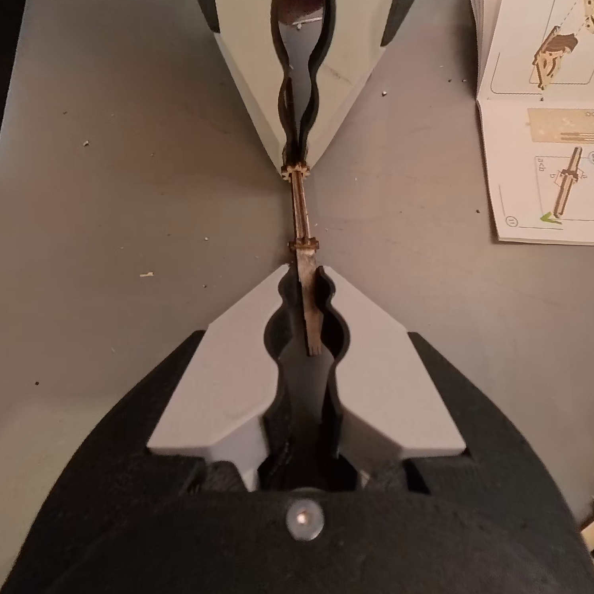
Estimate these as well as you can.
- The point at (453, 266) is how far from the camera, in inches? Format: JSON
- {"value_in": 6.2}
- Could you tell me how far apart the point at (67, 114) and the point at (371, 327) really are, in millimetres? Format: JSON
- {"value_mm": 197}
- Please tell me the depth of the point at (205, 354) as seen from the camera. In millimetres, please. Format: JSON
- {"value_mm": 86}
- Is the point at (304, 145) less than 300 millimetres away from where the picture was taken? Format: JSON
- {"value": true}
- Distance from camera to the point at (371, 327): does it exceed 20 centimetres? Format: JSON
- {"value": false}
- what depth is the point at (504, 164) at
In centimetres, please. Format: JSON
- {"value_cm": 16.9}
